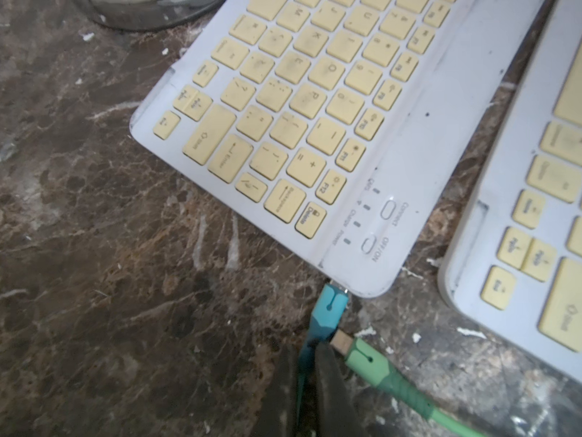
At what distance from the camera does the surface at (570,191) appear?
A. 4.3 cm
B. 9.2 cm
B

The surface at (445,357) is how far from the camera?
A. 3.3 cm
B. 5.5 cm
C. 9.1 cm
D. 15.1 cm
C

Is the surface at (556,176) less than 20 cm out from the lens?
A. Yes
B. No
A

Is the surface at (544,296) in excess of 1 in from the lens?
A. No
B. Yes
B

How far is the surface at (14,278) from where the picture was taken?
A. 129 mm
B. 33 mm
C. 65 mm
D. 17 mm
A

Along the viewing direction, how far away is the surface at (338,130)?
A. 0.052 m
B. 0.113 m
B

